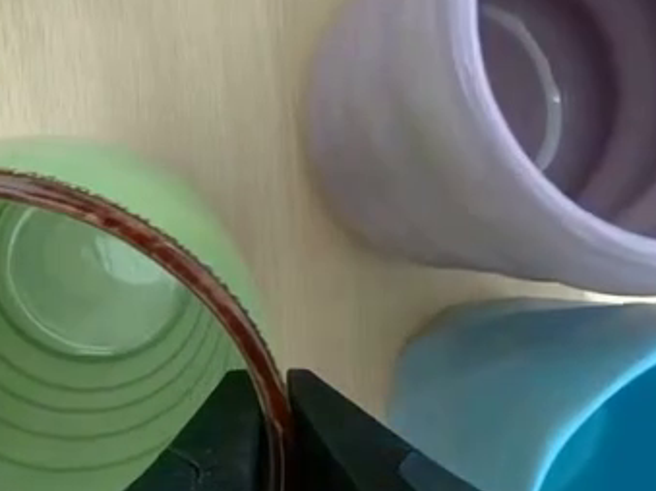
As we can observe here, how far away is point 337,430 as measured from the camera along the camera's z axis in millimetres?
82

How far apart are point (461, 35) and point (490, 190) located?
0.95 inches

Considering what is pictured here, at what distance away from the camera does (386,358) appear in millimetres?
207

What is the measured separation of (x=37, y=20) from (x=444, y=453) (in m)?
0.162

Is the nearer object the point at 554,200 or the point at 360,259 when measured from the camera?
the point at 554,200

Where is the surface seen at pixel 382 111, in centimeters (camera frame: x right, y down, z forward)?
(1.0, -2.7, 13.5)

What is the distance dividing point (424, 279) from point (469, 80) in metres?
0.114

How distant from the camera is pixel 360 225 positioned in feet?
0.638

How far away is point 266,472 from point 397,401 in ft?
0.380

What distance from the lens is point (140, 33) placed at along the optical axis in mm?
184

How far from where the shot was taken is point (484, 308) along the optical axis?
7.76 inches

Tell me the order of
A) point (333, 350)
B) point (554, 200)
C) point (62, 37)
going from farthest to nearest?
1. point (333, 350)
2. point (62, 37)
3. point (554, 200)

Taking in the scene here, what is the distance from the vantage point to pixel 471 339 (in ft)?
0.586

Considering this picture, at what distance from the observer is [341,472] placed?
0.074m

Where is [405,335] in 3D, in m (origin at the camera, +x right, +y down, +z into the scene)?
(0.024, 0.029, 0.208)

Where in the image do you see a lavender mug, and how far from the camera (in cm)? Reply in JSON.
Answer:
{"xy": [589, 89], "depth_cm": 20.3}

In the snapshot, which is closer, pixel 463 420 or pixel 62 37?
pixel 463 420

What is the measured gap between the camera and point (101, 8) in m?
0.181

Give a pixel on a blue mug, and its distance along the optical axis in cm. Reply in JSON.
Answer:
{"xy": [627, 420], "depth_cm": 19.9}
